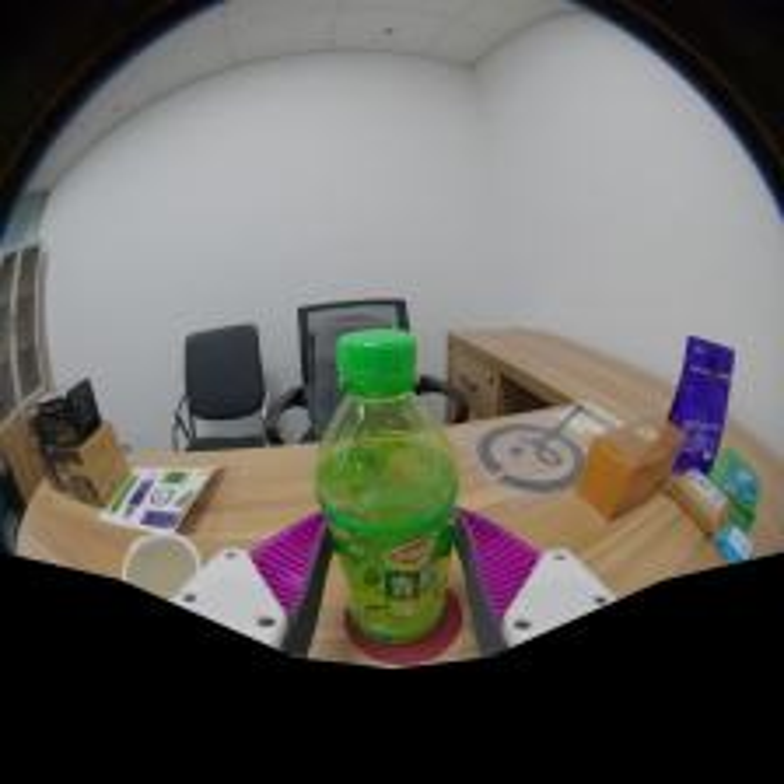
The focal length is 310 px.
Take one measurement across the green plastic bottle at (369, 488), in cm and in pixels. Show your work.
True size ≈ 5.5 cm
Edge pixels: (316, 488), (456, 488)
Size in the image = 456 - 316 = 140 px
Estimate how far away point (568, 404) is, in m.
0.55
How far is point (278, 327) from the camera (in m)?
1.41
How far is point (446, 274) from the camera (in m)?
1.49
